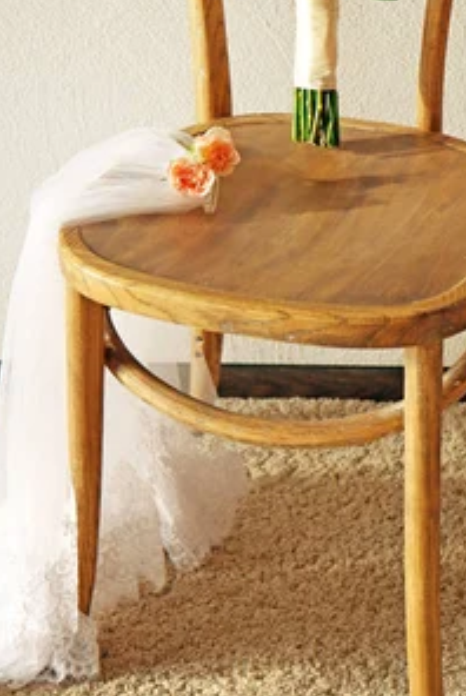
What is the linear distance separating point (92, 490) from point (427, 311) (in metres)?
0.46

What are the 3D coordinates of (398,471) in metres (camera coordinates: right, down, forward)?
(0.21, 0.16, 1.96)

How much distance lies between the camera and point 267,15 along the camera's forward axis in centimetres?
190

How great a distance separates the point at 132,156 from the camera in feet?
5.21

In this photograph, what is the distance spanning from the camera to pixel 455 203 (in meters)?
1.53

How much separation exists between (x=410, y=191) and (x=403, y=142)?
0.15 m

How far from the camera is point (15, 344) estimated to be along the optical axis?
1.62 meters

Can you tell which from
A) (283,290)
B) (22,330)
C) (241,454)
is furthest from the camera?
(241,454)

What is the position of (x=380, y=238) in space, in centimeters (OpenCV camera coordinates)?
(14, -10, 146)

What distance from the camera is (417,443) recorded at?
139 cm

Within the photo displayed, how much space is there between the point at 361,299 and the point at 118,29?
73 cm

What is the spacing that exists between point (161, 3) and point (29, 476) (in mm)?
641

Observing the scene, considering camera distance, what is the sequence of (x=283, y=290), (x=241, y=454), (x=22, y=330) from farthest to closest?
(x=241, y=454) → (x=22, y=330) → (x=283, y=290)

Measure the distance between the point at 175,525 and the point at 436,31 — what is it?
2.10 feet

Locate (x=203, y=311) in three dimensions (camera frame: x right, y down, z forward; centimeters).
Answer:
(-3, -3, 136)

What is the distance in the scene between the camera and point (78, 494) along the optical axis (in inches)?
63.0

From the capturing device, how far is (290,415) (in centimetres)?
208

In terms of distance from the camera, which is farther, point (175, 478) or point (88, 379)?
point (175, 478)

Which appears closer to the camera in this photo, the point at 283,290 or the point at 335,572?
the point at 283,290

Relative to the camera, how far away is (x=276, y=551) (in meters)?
1.81

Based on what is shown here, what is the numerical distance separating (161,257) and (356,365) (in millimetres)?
744

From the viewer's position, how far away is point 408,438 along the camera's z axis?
1.39 m
